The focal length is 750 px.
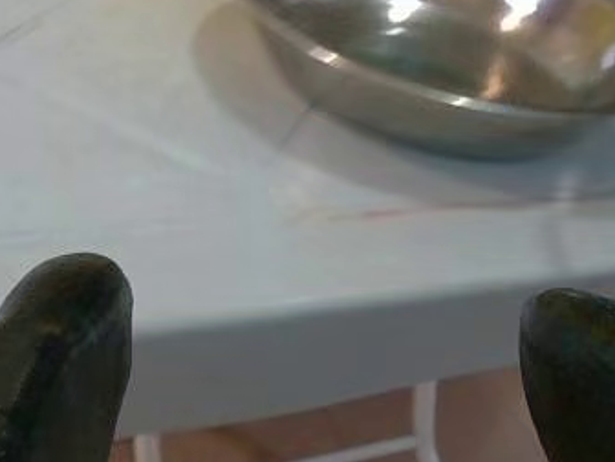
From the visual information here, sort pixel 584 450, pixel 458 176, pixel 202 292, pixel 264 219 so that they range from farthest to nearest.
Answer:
pixel 458 176 > pixel 264 219 > pixel 202 292 > pixel 584 450

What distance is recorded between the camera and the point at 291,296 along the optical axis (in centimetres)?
17.6

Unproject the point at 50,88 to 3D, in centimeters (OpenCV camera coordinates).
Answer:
(-8.1, -4.5, 23.2)

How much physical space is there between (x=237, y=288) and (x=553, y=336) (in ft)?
0.306

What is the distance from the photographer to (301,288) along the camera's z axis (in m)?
0.178

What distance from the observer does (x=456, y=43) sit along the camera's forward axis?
30.7 centimetres

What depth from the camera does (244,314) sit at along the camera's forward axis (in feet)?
0.557

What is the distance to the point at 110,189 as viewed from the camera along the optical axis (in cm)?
19.8

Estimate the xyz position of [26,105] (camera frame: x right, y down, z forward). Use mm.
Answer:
(-85, -38, 222)

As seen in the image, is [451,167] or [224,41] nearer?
[451,167]

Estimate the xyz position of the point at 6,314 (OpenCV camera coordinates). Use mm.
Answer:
(-33, 9, 81)

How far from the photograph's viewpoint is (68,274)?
9.1 centimetres

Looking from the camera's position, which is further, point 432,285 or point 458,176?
point 458,176

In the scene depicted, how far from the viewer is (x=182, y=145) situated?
0.725 ft

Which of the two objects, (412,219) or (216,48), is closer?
(412,219)

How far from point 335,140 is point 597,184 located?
8.5 centimetres

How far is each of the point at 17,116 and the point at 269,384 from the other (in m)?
0.109

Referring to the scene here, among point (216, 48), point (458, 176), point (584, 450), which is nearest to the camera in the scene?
point (584, 450)

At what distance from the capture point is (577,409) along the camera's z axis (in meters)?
0.084

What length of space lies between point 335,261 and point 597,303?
0.100 metres

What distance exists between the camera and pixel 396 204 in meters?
0.214

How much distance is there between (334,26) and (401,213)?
0.391 ft

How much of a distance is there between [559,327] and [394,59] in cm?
21.7
